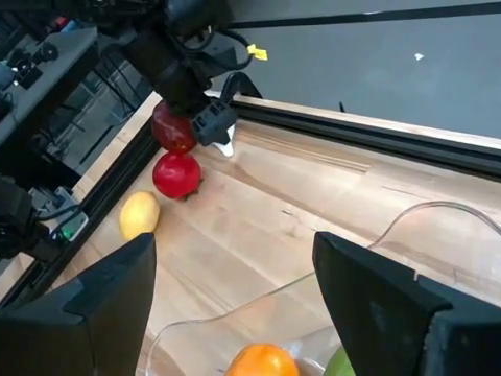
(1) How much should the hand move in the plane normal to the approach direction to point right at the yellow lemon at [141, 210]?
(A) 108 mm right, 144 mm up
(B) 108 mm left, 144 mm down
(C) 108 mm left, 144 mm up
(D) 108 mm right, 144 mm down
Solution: (B) 108 mm left, 144 mm down
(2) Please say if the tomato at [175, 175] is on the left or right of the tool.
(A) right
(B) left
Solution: (B) left
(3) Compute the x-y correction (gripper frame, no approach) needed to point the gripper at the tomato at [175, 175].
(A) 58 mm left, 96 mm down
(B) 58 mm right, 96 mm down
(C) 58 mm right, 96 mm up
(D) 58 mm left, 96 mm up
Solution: (A) 58 mm left, 96 mm down
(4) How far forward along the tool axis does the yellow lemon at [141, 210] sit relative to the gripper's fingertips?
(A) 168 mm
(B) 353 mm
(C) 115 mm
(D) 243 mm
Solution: (B) 353 mm
